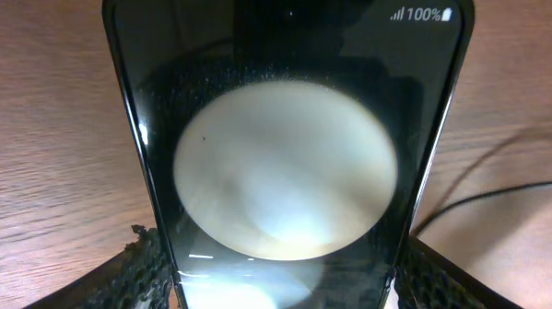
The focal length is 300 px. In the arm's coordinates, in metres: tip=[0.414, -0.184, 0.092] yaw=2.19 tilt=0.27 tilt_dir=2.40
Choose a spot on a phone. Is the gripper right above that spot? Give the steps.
Phone: at (287, 74)
Going straight down, the gripper lands at: (285, 249)
Offset right in the picture ≈ -0.003 m
Offset up in the picture ≈ 0.056 m
Picture right, in the arm's axes = (cos(yaw), sin(yaw)) = (cos(2.19), sin(2.19)) = (-0.580, 0.814)
Picture up, in the arm's axes = (-sin(yaw), cos(yaw)) = (-0.814, -0.580)
Move = offset right * picture right + offset up * picture up = -0.003 * (-0.580, 0.814) + 0.056 * (-0.814, -0.580) = (-0.044, -0.035) m
New position = tip + move = (0.414, -0.184) + (-0.044, -0.035) = (0.370, -0.219) m
Length of the move = sqrt((-0.044)^2 + (-0.035)^2) = 0.056 m
Lined up (within 0.02 m)? 0.056 >= 0.02, so no
